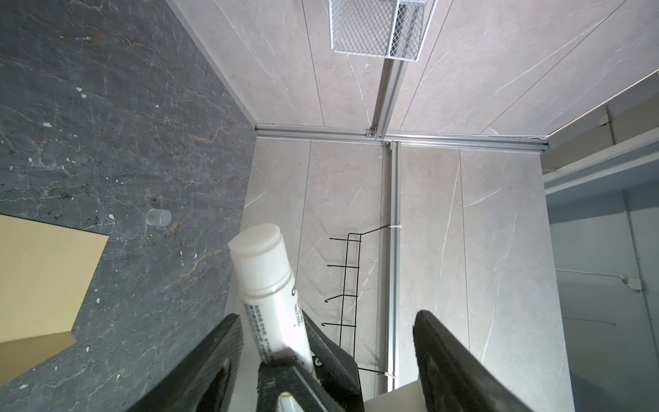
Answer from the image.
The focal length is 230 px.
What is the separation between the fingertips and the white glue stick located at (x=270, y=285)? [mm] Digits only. 29
